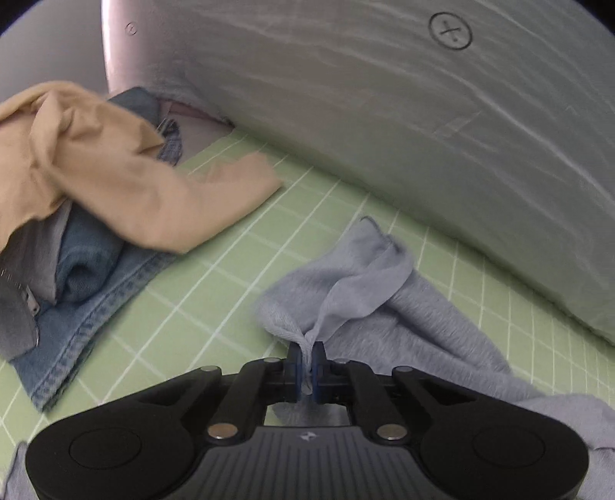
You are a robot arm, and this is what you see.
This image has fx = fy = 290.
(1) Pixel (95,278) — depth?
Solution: ~0.166m
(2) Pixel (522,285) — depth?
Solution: ~0.264m
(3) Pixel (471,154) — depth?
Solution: ~0.184m
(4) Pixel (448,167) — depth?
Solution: ~0.208m
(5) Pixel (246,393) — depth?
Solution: ~0.078m
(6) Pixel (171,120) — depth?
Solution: ~0.361m
